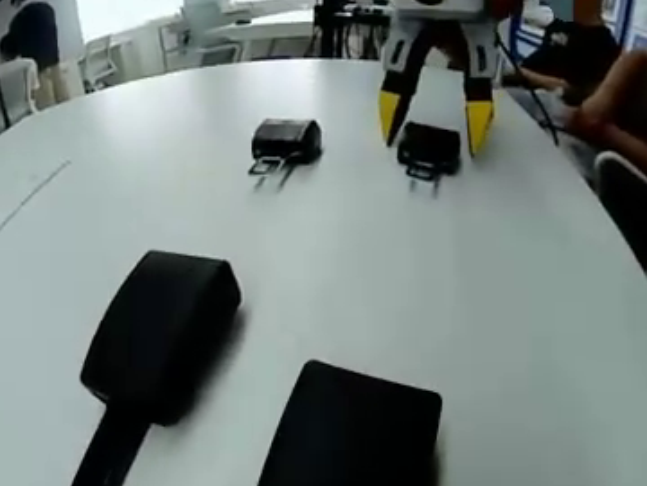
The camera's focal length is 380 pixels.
farther of pixel (385,269) and pixel (146,395) ... pixel (385,269)
pixel (304,42) z-depth (m) ... 2.290
deeper object, pixel (626,303) vs pixel (225,161) ... pixel (225,161)
Distance (pixel (385,269), pixel (304,42)) (m) ... 2.499
